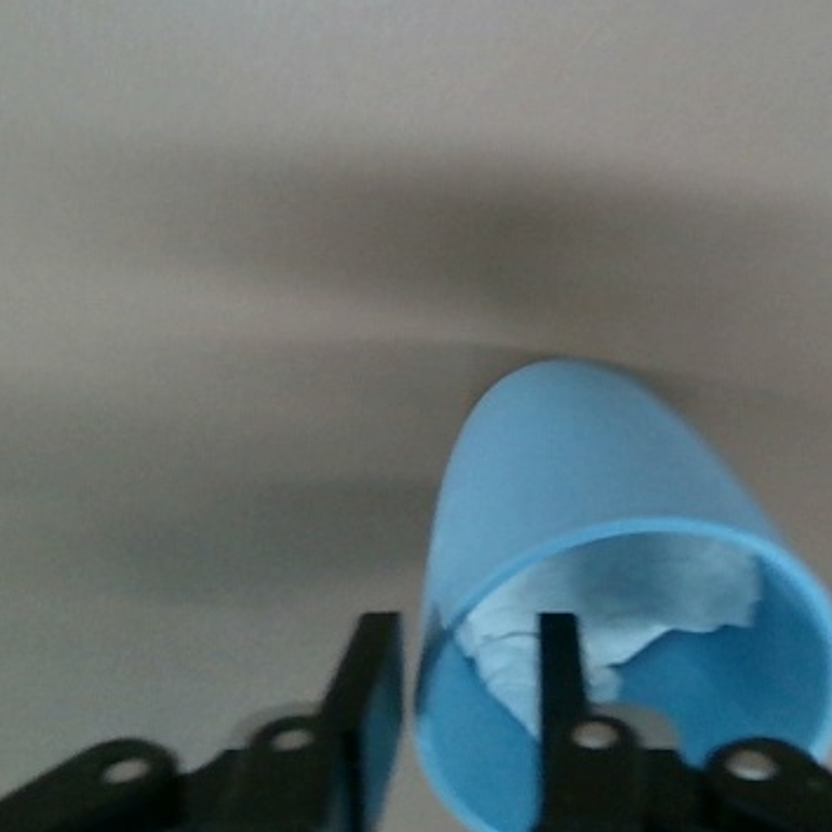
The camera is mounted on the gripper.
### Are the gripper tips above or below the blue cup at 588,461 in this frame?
below

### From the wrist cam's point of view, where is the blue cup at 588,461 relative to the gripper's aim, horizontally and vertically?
0.023 meters to the right and 0.032 meters up

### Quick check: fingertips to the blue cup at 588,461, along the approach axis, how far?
~0.023 meters

